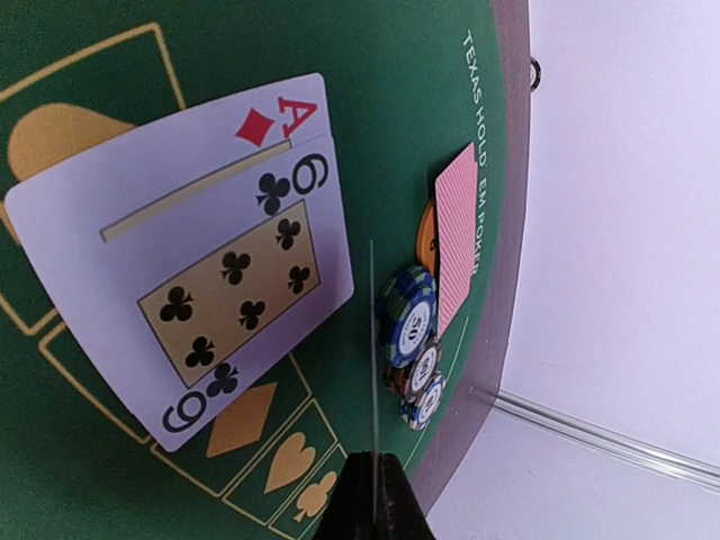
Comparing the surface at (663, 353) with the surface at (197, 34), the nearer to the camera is the surface at (197, 34).
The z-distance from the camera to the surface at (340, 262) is 135 mm.
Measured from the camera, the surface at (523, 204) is 361 mm away.
